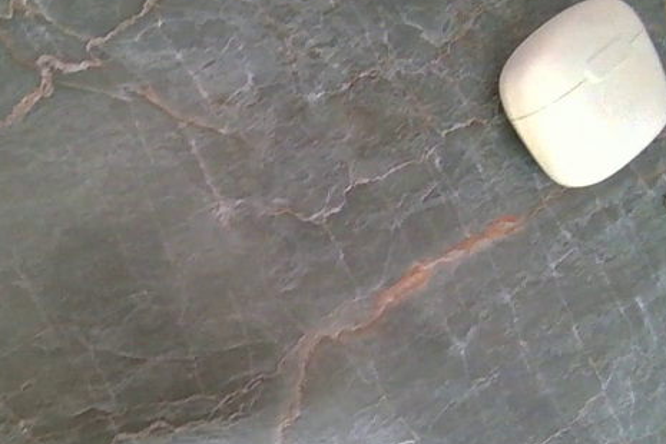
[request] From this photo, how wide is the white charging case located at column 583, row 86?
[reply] Around 1.7 inches across.
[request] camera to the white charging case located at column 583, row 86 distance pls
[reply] Somewhere near 5.8 inches.
